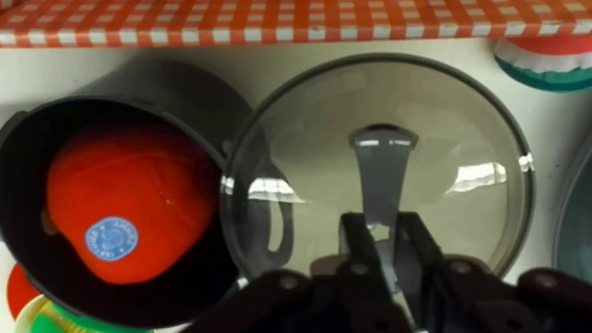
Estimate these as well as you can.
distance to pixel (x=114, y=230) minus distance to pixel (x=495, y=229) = 40 millimeters
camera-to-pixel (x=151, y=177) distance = 222 millimeters
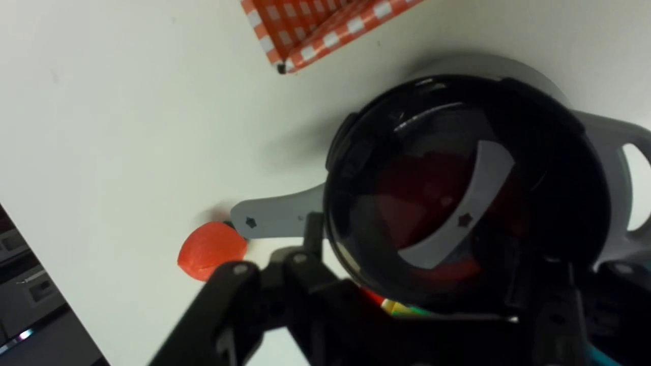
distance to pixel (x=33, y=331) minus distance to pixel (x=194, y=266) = 1781 millimeters
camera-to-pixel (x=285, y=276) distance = 117 millimeters
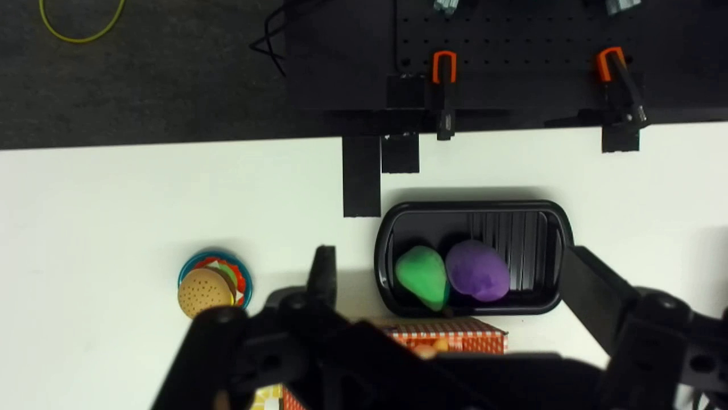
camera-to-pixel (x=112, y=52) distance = 1323 millimeters
